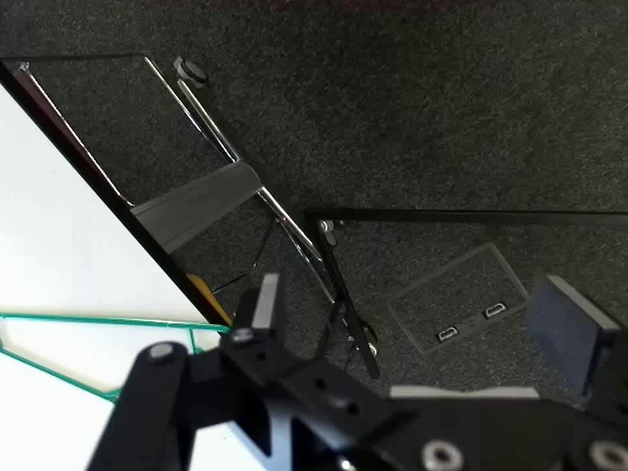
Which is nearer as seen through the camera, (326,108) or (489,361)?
(326,108)

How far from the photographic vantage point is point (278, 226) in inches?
49.89

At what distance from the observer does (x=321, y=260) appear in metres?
1.201

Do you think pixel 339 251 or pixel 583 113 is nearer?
pixel 583 113

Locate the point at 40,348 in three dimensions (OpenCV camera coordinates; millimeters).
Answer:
(-370, 153, 607)

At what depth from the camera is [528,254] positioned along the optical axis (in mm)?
1136

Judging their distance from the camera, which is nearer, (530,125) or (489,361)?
(530,125)

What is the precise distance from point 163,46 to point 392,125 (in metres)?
0.636

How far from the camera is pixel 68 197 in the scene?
0.517 metres

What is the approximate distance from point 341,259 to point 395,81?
19.26 inches

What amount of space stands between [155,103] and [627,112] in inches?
45.81

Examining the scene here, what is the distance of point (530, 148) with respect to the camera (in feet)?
3.454

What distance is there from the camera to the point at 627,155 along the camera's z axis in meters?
1.011

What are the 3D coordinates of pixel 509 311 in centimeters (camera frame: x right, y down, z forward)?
(52.7, 20.3, 120.2)

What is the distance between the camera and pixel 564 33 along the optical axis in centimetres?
96.1

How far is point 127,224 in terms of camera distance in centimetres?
51.7

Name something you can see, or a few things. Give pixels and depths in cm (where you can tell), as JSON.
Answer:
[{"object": "long white tabletop", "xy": [23, 216], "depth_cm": 54.0}, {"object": "thin green triangular hanger", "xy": [95, 320]}]

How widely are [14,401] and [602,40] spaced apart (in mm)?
1275
